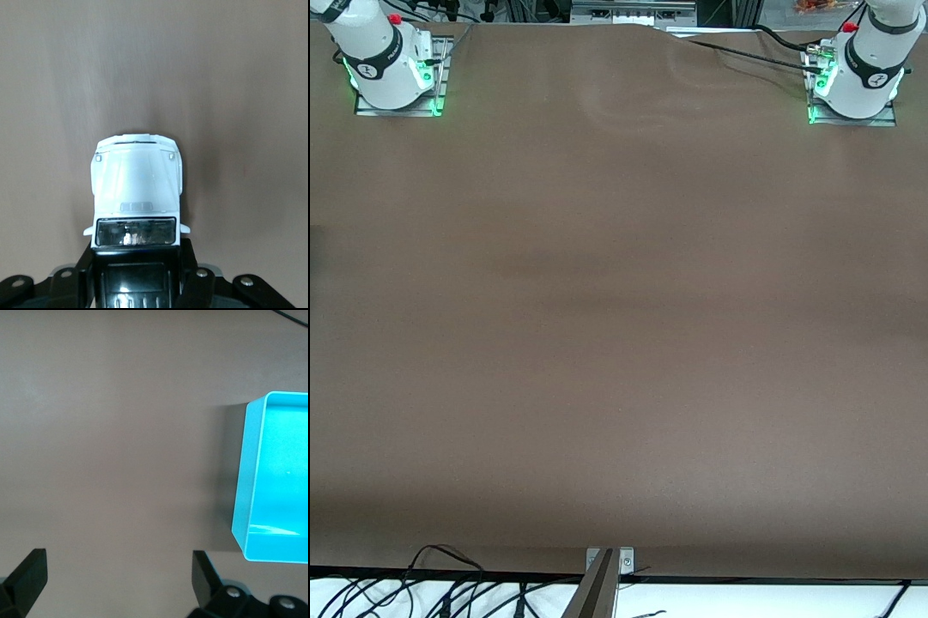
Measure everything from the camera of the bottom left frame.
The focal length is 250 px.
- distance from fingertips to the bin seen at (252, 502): 13.8 in
